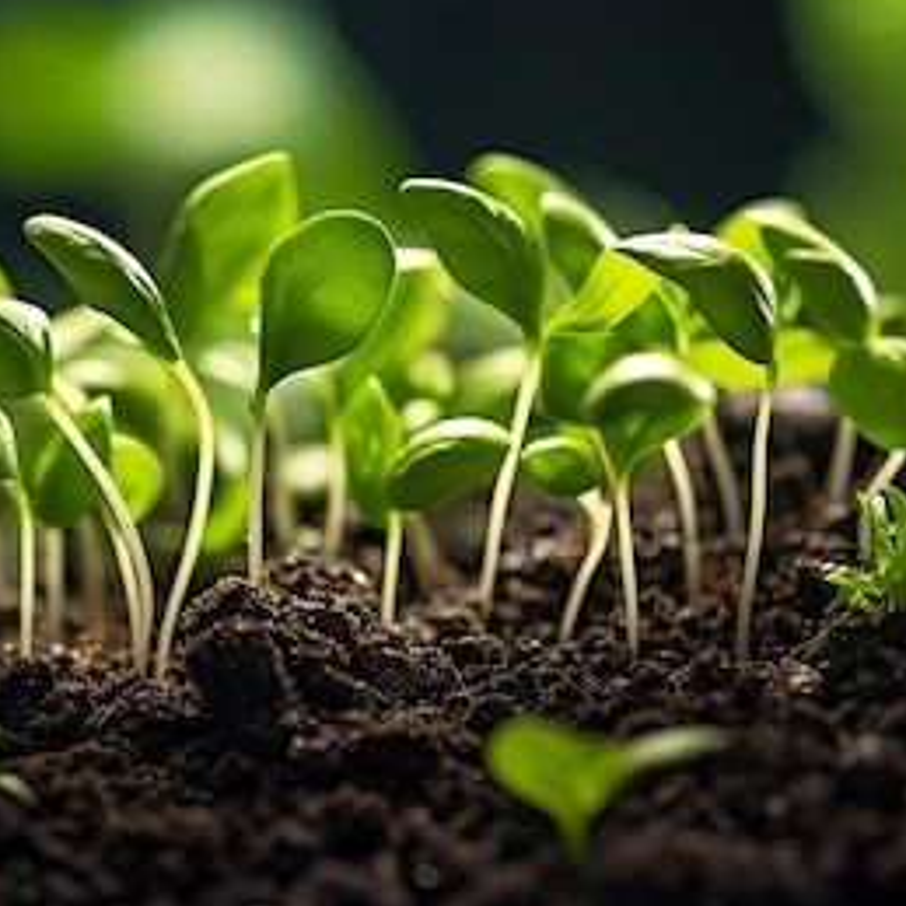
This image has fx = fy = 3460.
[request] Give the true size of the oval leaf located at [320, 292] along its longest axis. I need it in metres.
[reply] 0.018
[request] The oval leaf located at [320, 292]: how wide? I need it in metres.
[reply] 0.011
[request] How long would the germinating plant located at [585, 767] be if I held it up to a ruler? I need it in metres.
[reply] 0.018
